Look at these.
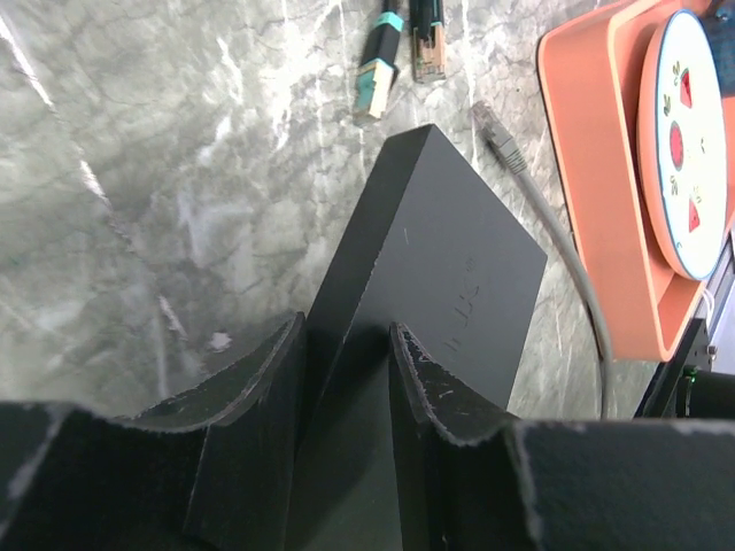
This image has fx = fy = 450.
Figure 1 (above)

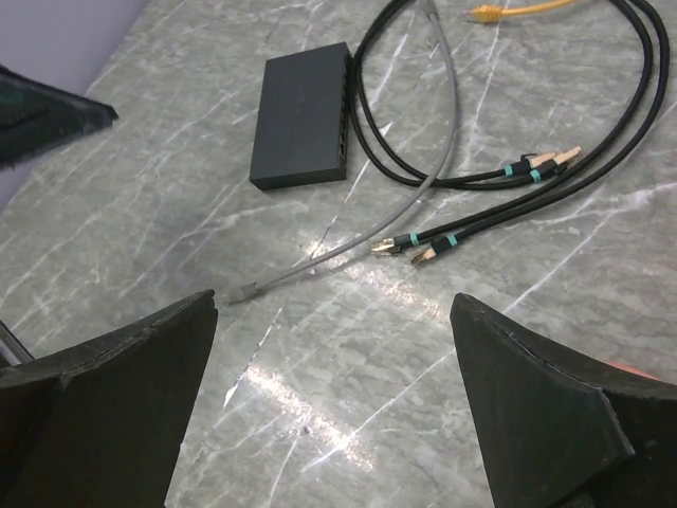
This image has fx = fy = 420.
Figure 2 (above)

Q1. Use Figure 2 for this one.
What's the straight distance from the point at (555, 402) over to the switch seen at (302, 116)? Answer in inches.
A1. Around 16.2 inches

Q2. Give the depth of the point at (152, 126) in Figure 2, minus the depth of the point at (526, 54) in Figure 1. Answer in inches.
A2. 11.9 inches

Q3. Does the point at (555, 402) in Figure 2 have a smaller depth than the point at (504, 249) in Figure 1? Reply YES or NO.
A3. YES

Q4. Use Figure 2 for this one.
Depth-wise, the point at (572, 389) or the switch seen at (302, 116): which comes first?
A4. The point at (572, 389)

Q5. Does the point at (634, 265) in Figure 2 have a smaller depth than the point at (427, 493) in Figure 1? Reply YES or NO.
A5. NO

